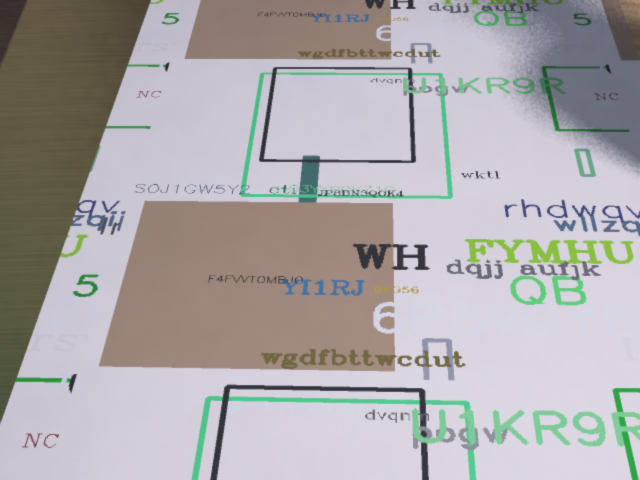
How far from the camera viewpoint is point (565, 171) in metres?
0.40

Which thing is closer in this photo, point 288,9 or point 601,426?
point 601,426

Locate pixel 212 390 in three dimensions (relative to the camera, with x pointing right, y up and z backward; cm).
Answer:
(-3.0, -4.3, -31.5)

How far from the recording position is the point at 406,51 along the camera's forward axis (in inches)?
18.29

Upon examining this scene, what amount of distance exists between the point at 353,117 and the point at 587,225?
0.337 ft

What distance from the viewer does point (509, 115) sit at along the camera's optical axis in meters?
0.42

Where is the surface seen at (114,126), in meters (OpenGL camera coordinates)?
(-0.078, 0.043, -0.424)

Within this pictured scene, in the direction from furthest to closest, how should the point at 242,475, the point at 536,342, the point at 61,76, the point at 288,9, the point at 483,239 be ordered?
the point at 288,9, the point at 61,76, the point at 483,239, the point at 536,342, the point at 242,475

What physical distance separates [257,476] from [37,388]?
72mm

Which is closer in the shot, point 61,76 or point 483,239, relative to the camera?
point 483,239

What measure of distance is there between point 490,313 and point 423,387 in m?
0.04

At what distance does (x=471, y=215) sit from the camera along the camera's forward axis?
0.38 meters

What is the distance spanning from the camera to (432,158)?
1.322 feet

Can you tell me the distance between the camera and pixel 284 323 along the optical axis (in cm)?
33.6

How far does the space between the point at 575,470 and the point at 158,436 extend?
11.1cm

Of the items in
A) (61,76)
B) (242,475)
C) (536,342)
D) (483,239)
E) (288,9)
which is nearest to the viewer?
(242,475)

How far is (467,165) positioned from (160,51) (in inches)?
5.84

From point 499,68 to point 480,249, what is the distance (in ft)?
0.39

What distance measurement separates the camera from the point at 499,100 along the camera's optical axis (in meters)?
0.43

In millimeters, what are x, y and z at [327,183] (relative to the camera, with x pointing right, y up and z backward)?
(3, 20, -392)

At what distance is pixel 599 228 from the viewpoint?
1.211ft

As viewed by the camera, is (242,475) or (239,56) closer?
(242,475)

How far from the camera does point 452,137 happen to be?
41.3 cm
